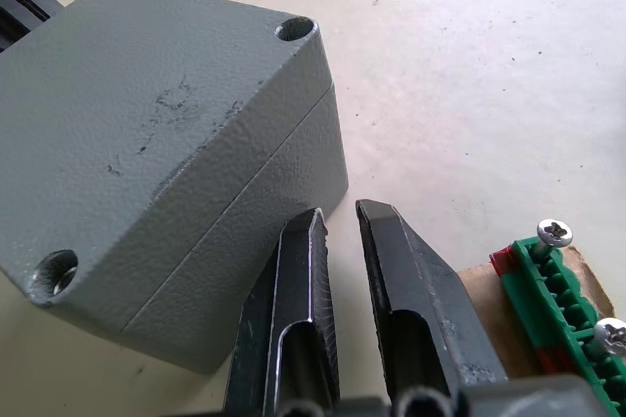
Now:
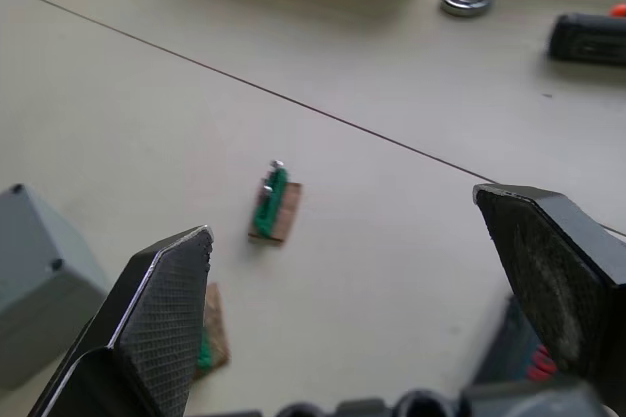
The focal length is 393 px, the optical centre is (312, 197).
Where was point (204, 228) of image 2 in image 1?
on the gripper
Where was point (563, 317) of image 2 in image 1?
on the gripper
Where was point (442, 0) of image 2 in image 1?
out of view
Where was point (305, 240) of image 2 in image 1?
out of view
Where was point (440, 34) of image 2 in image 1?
out of view
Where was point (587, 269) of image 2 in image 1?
on the gripper
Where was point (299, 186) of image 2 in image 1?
out of view
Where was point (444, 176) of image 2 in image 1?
out of view
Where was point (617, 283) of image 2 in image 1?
on the gripper
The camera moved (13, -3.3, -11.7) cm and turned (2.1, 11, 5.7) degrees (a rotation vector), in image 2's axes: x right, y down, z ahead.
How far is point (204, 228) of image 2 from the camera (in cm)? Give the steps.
Match in image 1: it moves with the camera, so can't triangulate
Estimated depth ≈ 10.6 cm
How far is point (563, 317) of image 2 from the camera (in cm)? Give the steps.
Match in image 1: it moves with the camera, so can't triangulate
Estimated depth ≈ 6.8 cm
